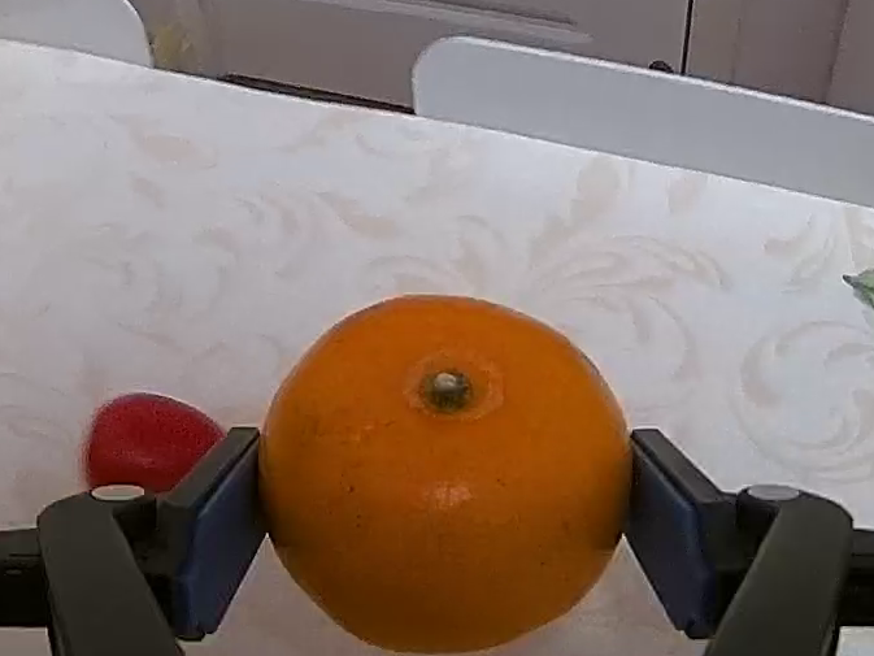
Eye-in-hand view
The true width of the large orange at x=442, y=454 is 1.9 inches.
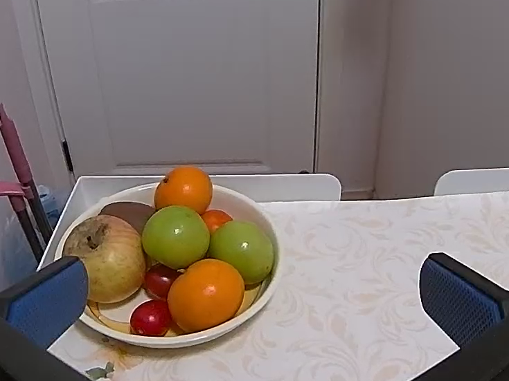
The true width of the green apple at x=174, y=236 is 2.0 inches.
